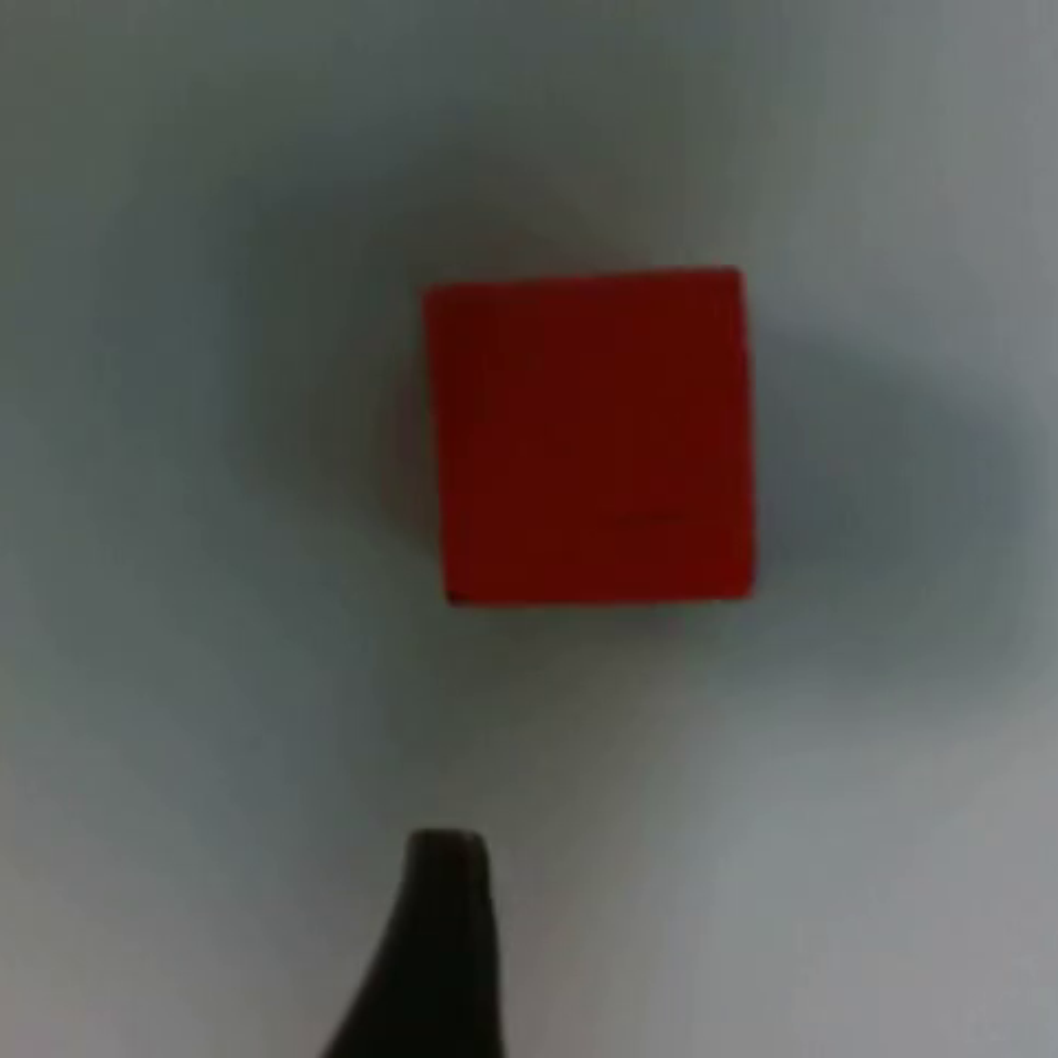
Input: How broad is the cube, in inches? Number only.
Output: 1.9
